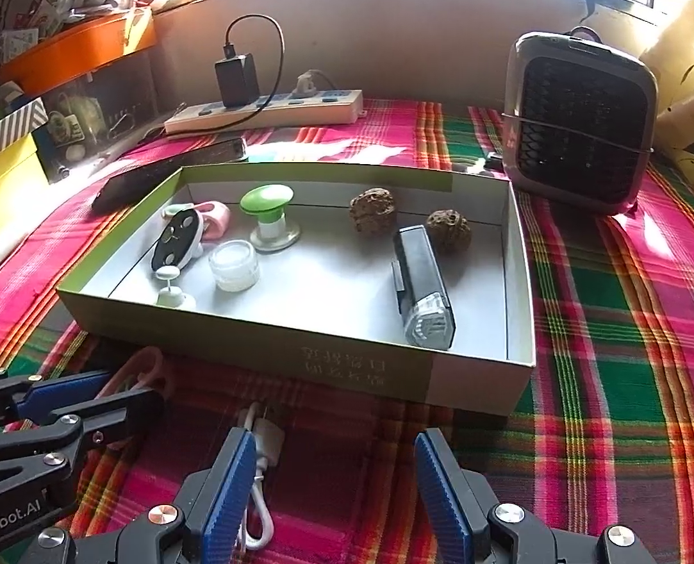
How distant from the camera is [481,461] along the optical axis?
0.14m

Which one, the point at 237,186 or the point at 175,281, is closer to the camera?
the point at 175,281

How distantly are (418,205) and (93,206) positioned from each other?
0.30m

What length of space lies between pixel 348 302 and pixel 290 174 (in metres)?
0.11

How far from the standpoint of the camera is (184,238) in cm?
22.9

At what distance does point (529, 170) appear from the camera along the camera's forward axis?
270 mm

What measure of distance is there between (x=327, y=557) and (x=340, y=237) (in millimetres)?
184

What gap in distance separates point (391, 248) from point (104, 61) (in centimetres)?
52.4

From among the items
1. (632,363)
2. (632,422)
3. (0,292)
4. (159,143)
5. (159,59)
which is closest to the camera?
(632,422)

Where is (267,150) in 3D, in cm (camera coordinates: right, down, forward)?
(-7.7, -13.3, 37.5)

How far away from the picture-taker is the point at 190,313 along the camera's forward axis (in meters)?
0.16

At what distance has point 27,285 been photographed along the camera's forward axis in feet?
0.84

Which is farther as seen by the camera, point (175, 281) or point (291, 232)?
point (291, 232)

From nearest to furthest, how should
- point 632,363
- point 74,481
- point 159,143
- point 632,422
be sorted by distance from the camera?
point 74,481 → point 632,422 → point 632,363 → point 159,143

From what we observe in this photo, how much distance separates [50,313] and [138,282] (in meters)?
0.08

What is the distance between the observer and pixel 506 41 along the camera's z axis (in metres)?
0.45

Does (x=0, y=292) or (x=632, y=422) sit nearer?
(x=632, y=422)

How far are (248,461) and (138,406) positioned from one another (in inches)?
2.70

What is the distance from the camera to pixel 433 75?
51.5 centimetres

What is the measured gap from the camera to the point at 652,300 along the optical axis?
0.20m

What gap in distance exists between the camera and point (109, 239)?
0.715 ft

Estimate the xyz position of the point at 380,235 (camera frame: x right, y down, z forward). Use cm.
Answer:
(2.1, -2.9, 24.7)

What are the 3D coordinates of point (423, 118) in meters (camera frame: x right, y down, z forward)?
(0.093, -0.201, 0.445)
